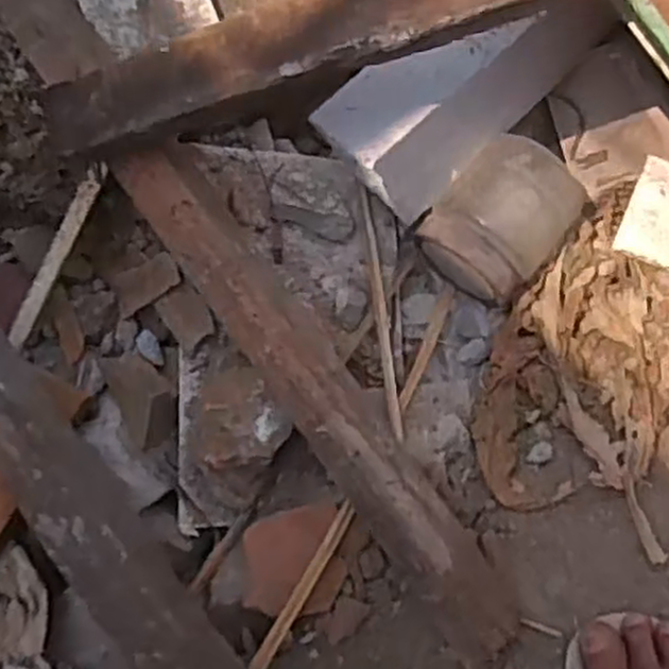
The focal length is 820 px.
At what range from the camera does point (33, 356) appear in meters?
0.725

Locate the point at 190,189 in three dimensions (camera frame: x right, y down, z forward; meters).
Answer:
(-0.103, -0.107, 0.598)

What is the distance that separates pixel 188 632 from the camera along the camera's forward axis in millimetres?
559

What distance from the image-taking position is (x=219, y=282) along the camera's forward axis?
1.925 ft

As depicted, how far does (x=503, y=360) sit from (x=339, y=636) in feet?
0.787

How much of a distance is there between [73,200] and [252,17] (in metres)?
0.245

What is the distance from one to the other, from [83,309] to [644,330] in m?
0.468

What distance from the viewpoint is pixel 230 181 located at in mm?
712

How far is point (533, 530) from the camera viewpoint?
0.613 metres

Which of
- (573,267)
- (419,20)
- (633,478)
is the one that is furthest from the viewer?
(573,267)

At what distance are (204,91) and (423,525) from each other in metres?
0.318

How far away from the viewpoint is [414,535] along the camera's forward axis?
0.552 m

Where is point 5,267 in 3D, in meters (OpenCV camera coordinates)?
(-0.280, -0.062, 0.739)

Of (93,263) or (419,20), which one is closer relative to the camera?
(419,20)

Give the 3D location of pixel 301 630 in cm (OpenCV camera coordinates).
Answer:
(-2.1, 21.5, 65.5)

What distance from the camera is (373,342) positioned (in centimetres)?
70.0

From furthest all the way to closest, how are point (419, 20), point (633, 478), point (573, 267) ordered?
point (573, 267) → point (633, 478) → point (419, 20)

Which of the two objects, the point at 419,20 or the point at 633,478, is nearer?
the point at 419,20

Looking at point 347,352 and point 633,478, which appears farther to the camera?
point 347,352

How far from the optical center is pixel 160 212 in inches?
23.06

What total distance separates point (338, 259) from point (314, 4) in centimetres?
25.0

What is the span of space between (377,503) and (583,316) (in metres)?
0.235

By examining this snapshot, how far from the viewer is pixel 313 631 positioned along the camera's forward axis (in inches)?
25.72
